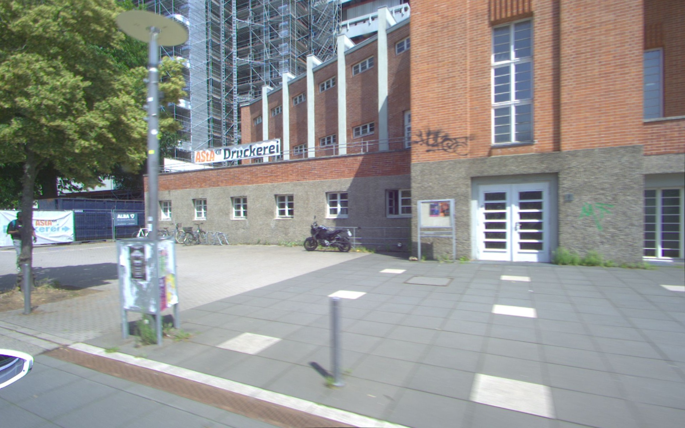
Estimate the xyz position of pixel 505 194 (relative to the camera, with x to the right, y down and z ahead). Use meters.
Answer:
(4.95, -0.77, 10.71)

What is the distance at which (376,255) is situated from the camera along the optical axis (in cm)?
1290

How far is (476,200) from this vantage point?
11013 mm

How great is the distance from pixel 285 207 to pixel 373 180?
25.3 feet

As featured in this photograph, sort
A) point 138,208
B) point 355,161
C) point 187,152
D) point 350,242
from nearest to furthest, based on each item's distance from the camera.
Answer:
1. point 350,242
2. point 355,161
3. point 138,208
4. point 187,152

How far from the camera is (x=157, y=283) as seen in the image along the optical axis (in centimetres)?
426

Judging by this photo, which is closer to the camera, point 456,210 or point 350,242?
point 456,210

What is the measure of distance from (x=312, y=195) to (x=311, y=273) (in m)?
7.92

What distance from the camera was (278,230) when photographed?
17.7 meters

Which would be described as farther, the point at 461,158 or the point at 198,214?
the point at 198,214

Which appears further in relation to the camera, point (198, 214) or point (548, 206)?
point (198, 214)

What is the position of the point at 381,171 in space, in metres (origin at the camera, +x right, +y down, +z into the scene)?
(1.68, -2.05, 15.23)

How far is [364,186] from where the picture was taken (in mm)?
15590

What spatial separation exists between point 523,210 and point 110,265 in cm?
1304

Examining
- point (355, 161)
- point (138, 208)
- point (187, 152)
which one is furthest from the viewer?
point (187, 152)

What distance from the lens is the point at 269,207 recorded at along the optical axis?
17902mm

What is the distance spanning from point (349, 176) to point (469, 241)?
6694mm

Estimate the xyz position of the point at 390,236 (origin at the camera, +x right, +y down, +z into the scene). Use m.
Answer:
(2.03, 0.67, 15.06)

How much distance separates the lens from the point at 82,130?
6.42 meters

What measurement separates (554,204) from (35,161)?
41.5 feet

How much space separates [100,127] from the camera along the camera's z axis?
6934 millimetres

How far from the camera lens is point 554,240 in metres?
10.1

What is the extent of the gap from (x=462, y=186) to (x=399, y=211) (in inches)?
258
